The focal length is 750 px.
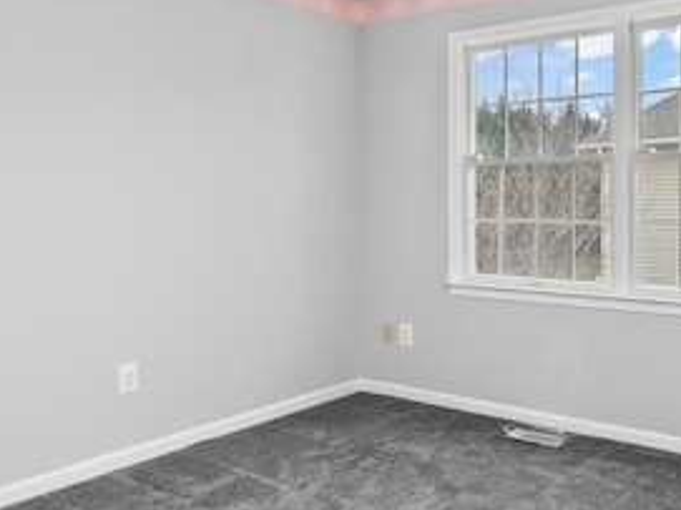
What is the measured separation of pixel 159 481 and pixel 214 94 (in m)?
1.87

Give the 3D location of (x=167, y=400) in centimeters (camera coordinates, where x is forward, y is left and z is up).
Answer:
(381, 82, -69)

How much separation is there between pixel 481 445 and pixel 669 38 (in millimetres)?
2211

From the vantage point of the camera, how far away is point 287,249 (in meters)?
4.35

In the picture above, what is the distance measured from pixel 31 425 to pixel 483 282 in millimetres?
2354

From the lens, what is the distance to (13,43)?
314cm

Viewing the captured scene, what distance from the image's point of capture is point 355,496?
125 inches

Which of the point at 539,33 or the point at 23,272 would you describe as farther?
the point at 539,33

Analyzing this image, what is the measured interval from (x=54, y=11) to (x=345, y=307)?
2.35 m

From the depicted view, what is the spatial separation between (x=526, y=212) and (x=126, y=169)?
6.96 feet

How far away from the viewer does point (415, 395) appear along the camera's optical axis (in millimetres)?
4559

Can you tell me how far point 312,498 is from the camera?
318 cm

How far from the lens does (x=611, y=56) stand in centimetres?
373

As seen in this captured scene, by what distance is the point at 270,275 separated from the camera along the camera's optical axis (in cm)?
426

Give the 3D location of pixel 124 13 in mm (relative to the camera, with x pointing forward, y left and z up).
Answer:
(3497, 971, 1110)

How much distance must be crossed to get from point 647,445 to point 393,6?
2861 millimetres

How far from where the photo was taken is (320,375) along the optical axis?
4.60 meters

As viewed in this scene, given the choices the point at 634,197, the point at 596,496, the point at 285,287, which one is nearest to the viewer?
the point at 596,496

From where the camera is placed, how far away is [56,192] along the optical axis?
333 centimetres

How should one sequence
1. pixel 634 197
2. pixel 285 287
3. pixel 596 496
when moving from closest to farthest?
pixel 596 496 → pixel 634 197 → pixel 285 287

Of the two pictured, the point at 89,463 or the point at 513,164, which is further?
the point at 513,164

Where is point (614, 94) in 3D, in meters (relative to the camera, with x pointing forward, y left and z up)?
(3.70, -1.41, 0.83)
